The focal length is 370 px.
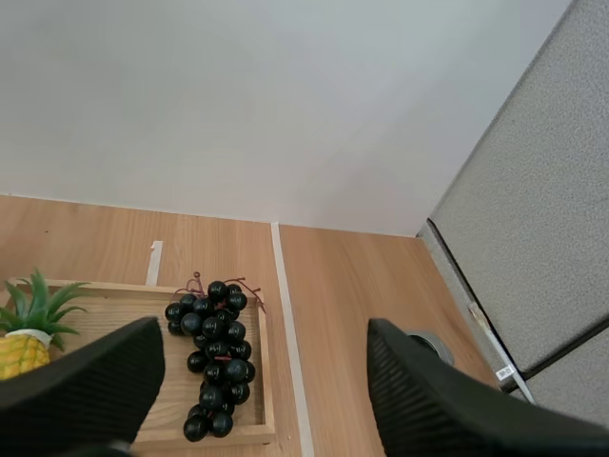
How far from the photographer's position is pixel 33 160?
44.2 cm

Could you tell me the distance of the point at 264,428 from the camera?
0.332 meters

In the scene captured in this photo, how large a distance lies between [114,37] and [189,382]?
351 millimetres

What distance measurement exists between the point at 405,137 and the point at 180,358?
0.396 meters

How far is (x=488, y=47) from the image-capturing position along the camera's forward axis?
1.446 feet

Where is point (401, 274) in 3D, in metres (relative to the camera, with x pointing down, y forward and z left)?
(0.066, 0.571, -0.146)

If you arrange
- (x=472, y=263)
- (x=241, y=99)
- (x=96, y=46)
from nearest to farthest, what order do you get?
1. (x=96, y=46)
2. (x=241, y=99)
3. (x=472, y=263)

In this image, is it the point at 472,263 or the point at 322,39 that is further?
the point at 472,263

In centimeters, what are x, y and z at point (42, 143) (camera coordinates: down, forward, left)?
(-10.5, 42.9, 31.1)

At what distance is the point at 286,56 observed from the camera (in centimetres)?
40.6

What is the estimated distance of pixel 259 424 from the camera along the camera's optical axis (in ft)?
1.144

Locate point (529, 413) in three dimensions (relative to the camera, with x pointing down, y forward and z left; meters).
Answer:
(0.030, 0.061, -0.037)

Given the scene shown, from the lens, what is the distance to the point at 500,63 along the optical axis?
459 mm

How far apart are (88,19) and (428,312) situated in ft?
1.749

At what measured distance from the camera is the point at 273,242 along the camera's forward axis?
0.543 metres

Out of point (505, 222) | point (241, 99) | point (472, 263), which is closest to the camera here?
point (241, 99)

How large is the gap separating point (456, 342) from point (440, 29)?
0.395 m

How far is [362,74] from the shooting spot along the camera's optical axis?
436 mm

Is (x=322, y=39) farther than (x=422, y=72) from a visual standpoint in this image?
No

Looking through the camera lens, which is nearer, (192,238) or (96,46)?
(96,46)

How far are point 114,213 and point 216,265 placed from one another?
158 millimetres

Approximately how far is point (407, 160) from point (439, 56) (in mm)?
145

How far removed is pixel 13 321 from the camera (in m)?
0.307
